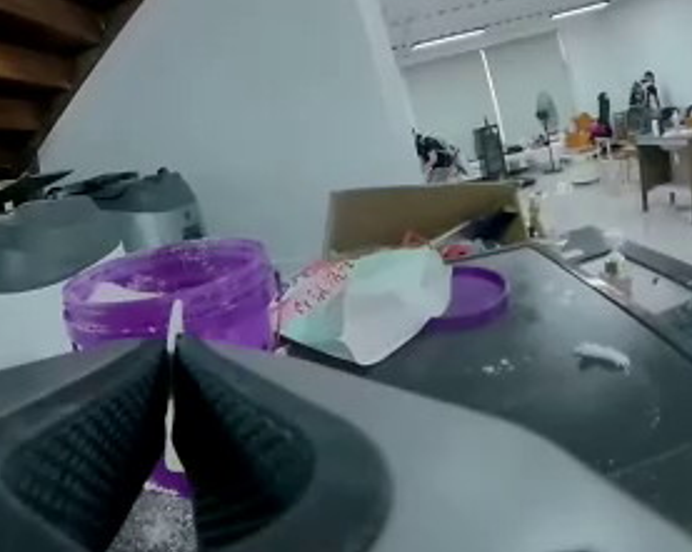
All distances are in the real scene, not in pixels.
Pixel (333, 101) lies at a distance from pixel (61, 6) of about 48.1 inches.
Pixel (238, 253) lies at a distance from pixel (385, 213) of about 33.3 inches.
Pixel (495, 338) lies at a distance from pixel (298, 153) of about 50.2 inches.
The photo places pixel (298, 153) at a depth of 60.6 inches.
